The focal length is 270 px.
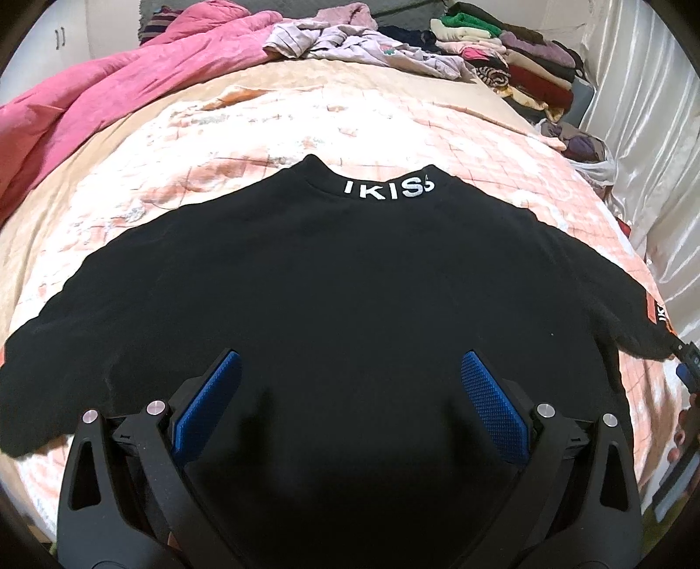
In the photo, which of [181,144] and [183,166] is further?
[181,144]

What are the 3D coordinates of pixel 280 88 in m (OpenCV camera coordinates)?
(-0.141, -0.386, 0.435)

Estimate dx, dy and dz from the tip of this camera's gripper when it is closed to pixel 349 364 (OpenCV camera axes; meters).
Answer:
(0.000, 0.013, 0.014)

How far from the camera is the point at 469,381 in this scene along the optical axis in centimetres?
10.6

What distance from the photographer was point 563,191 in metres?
0.35

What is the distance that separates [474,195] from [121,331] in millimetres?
333

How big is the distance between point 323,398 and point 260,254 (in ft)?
0.35

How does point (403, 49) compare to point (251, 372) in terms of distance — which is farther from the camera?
point (403, 49)

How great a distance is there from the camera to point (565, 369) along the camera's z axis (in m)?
0.16

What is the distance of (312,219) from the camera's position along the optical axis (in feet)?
0.67

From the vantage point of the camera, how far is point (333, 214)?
0.21m

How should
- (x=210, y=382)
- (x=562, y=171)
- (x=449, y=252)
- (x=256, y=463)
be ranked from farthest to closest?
(x=562, y=171) > (x=449, y=252) > (x=256, y=463) > (x=210, y=382)

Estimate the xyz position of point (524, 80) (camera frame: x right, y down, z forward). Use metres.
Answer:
(1.036, -1.171, 1.006)

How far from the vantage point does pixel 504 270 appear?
0.665ft

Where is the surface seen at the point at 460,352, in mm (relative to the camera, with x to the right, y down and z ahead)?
(71, 47, 156)

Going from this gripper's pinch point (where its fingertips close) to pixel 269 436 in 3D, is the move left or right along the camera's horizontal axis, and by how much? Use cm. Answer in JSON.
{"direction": "left", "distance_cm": 4.2}

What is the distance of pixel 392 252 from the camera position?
0.20 metres

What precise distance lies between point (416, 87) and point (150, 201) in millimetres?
641

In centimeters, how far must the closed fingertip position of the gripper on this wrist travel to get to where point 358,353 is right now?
2.1

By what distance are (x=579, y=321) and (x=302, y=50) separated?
3.097ft

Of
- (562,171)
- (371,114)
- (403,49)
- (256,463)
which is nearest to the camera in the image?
(256,463)

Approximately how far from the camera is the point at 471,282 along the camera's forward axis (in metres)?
0.19

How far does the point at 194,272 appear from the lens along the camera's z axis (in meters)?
0.17

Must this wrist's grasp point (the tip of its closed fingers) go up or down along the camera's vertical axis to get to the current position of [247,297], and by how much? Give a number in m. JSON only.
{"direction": "up", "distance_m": 0.023}

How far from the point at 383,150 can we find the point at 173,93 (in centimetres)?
61.2

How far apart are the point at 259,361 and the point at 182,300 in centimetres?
6.8
